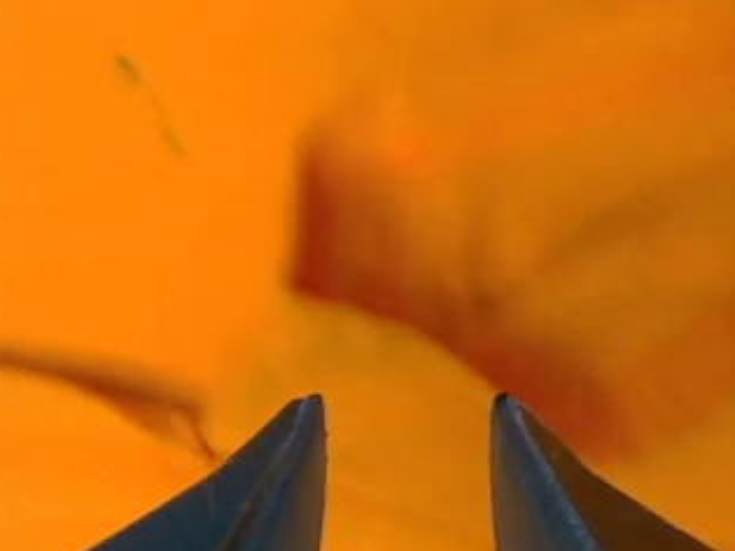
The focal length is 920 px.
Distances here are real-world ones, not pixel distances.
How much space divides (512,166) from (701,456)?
0.246ft

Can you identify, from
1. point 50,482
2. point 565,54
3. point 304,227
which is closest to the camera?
point 565,54

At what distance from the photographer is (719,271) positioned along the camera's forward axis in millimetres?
184

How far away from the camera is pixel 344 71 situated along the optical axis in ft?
0.67

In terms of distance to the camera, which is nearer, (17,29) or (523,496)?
(523,496)

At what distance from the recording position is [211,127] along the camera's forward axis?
0.726ft

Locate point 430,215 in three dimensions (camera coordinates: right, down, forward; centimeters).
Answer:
(1.4, -1.3, 20.6)

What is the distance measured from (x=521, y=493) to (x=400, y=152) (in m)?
0.11

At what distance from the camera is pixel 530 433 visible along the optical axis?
12.3 centimetres

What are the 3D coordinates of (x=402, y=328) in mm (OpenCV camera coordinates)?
(8, 12, 215)

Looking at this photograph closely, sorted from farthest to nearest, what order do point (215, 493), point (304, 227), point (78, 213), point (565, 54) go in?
1. point (78, 213)
2. point (304, 227)
3. point (565, 54)
4. point (215, 493)

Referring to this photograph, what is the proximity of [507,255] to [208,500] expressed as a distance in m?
0.12

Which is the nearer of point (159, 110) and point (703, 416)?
point (703, 416)

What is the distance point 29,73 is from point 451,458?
143mm

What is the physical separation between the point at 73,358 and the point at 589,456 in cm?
14.2

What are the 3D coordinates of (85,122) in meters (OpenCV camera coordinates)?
(-0.070, -0.038, 0.234)

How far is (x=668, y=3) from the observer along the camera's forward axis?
176 millimetres

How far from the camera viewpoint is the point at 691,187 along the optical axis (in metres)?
0.18

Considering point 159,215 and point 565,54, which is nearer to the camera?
point 565,54

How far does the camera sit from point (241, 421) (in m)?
0.24

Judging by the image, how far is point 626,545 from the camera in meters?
0.09

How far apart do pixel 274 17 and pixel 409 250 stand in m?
0.06

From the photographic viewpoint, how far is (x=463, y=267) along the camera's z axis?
8.09 inches
